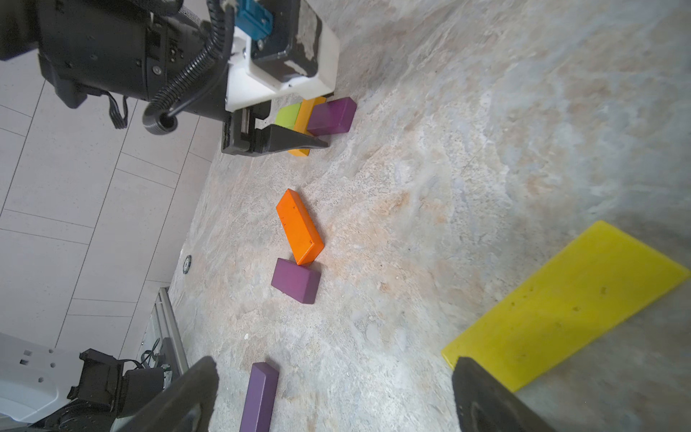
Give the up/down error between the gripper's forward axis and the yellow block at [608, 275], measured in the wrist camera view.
Moving 0.029 metres up aligns it.
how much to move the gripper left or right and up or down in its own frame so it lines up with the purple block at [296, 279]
In the end effector's frame, pointing the fingers straight at the purple block at [296, 279] calls for a shift of 0.039 metres left and 0.060 metres down.
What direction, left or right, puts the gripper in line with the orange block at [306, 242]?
My answer: left.
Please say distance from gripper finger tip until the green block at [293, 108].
The green block at [293, 108] is 0.315 metres away.
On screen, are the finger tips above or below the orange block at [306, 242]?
In the photo, the finger tips are below the orange block at [306, 242].
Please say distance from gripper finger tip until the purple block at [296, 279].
It measures 0.147 metres.
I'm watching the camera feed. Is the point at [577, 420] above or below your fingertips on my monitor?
The point at [577, 420] appears below the fingertips in the picture.
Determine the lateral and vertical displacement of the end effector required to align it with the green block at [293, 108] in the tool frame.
The in-plane displacement from the gripper axis to the green block at [293, 108] amounts to 0.059 metres left and 0.077 metres up.
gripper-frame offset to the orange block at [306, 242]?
It's 0.030 metres left, 0.030 metres down and 0.145 metres forward.
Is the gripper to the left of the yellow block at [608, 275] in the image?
Yes.
